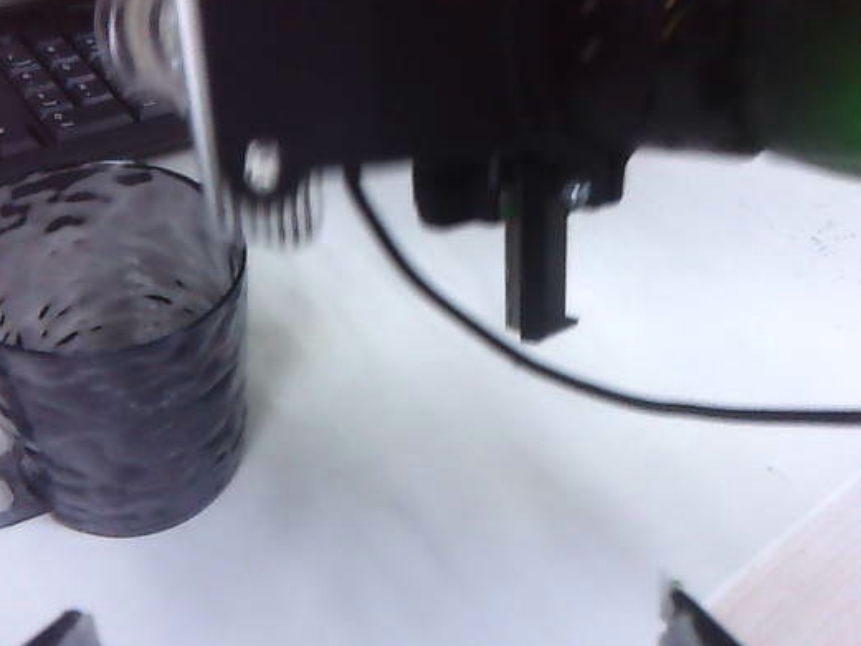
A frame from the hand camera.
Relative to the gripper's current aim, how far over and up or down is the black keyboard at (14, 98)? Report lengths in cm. 19.4 cm to the left, 0.2 cm up
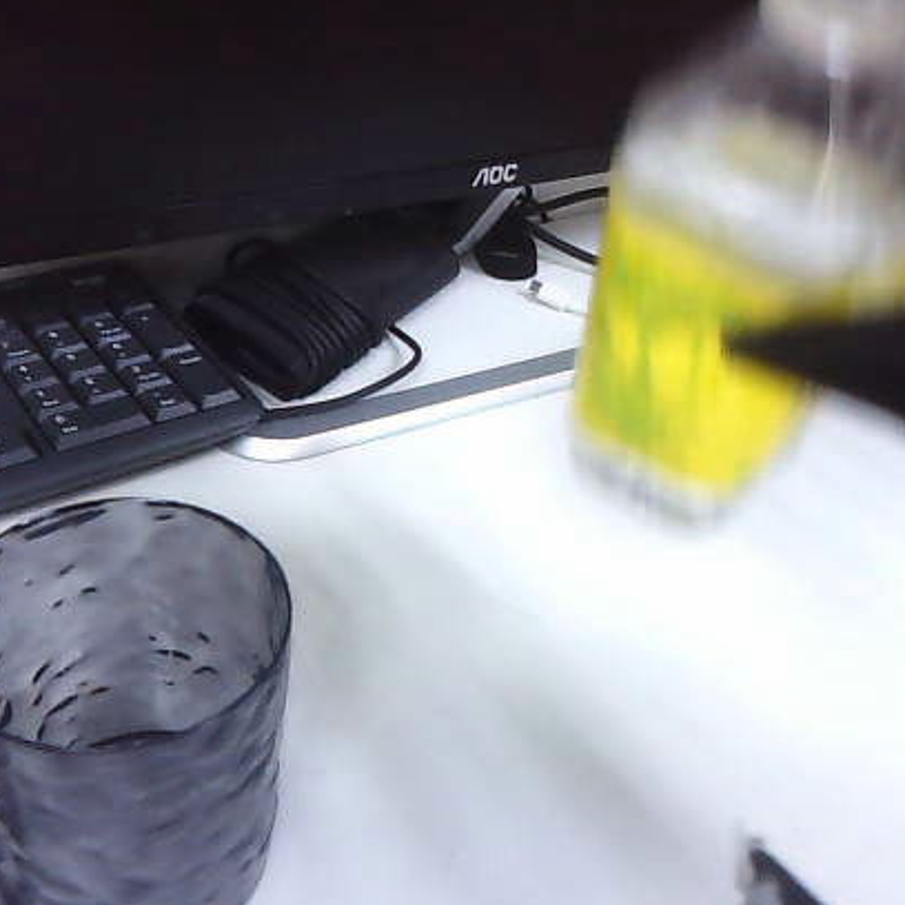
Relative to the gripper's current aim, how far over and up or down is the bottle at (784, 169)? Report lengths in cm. 7.3 cm to the right, 3.8 cm up
